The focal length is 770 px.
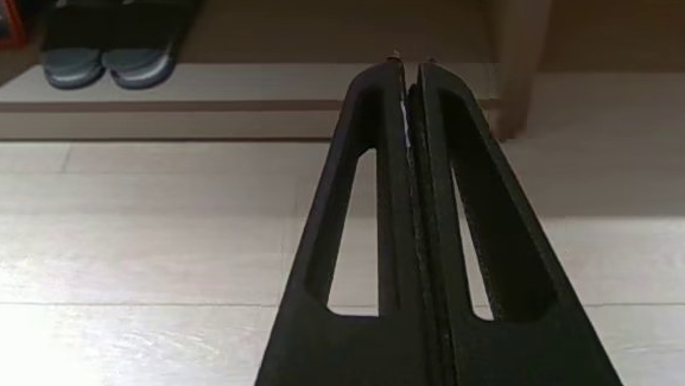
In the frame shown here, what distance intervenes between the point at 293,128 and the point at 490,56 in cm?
28.1

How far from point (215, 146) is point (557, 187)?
0.44 meters

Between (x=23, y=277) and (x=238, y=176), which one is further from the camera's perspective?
(x=238, y=176)

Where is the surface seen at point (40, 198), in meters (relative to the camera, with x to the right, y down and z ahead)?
(-0.379, 0.005, 0.970)

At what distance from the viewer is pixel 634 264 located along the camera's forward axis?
90.1 cm

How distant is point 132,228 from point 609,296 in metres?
0.56

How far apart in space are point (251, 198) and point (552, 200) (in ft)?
1.23

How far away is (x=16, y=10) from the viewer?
39.68 inches

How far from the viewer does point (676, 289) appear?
2.887 feet

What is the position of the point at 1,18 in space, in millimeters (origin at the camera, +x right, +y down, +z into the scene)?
(-456, -234, 1009)

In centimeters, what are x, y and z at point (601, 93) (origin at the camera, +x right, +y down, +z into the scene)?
(36.4, -14.3, 108.1)

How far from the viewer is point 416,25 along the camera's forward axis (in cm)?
106.8

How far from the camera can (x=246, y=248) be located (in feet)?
3.02

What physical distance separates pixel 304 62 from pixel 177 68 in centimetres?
17.0

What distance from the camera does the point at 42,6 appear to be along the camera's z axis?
107.3 cm

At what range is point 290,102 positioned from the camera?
0.98 metres

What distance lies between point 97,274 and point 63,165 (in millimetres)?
185

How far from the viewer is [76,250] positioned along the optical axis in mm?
920

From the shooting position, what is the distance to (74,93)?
3.245 ft
